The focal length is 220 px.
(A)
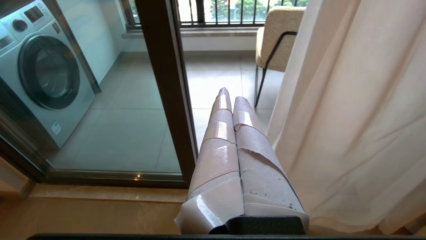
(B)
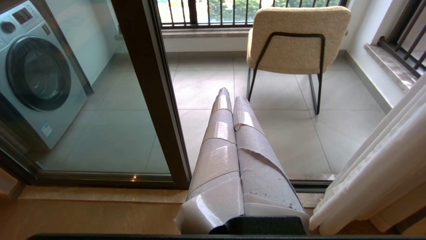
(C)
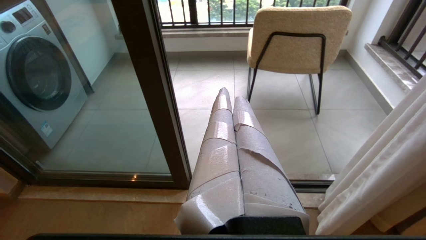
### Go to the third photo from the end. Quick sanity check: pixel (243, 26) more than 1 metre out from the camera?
yes

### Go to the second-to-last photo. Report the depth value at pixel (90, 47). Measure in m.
Pixel (90, 47) sits about 0.65 metres away.

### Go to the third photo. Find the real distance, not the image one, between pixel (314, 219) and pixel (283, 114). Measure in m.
Just about 0.86 metres.

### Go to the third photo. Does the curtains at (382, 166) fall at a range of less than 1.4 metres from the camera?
yes

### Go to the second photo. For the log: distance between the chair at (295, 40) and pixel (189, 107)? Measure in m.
roughly 1.00 metres

